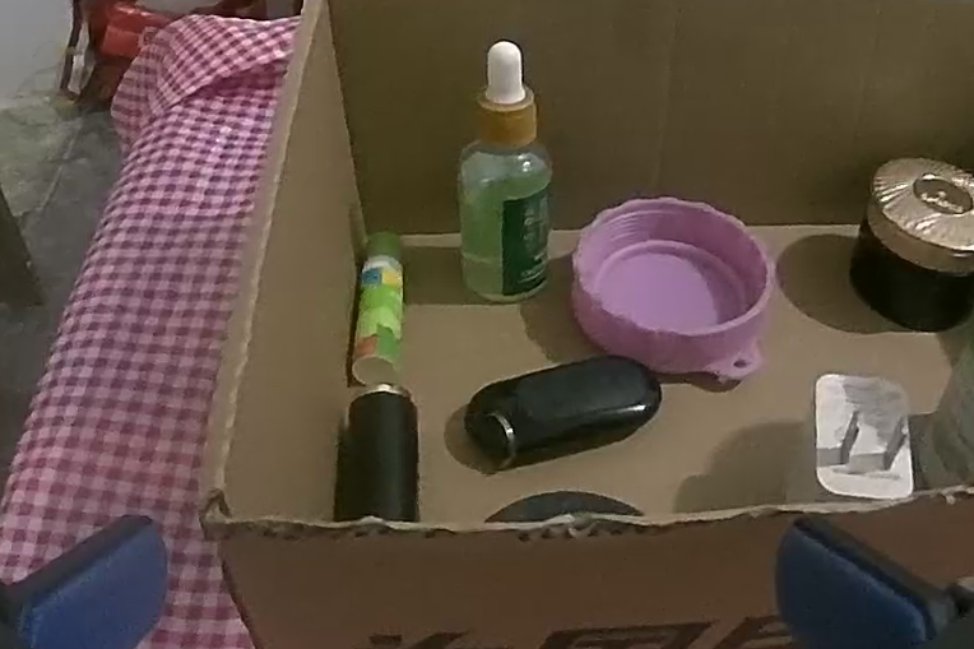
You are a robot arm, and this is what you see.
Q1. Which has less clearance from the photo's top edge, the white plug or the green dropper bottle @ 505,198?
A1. The green dropper bottle.

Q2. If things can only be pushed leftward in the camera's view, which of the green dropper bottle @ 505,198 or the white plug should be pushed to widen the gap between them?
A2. The green dropper bottle.

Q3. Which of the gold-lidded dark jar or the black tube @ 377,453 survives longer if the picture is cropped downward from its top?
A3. The black tube.

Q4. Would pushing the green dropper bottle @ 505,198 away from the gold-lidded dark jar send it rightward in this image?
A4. No.

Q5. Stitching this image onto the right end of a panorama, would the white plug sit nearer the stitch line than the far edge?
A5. No.

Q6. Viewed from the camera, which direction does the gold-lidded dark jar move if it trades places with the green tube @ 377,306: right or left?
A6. Left.

